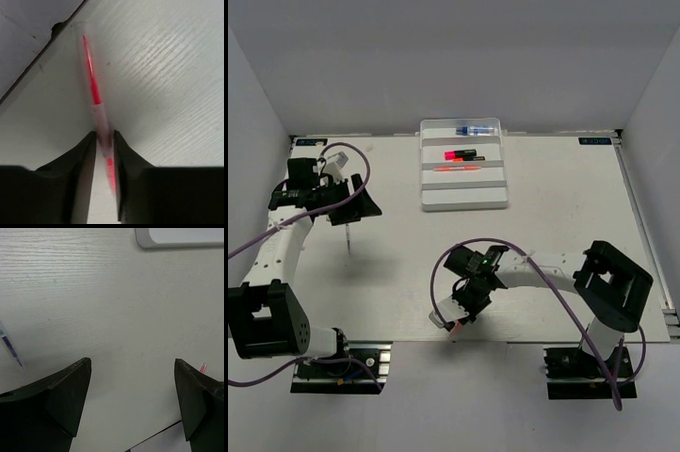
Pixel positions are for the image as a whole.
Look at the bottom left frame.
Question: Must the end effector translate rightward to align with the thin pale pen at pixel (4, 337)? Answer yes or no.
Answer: No.

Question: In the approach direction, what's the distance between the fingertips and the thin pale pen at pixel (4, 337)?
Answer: 67 mm from the fingertips.

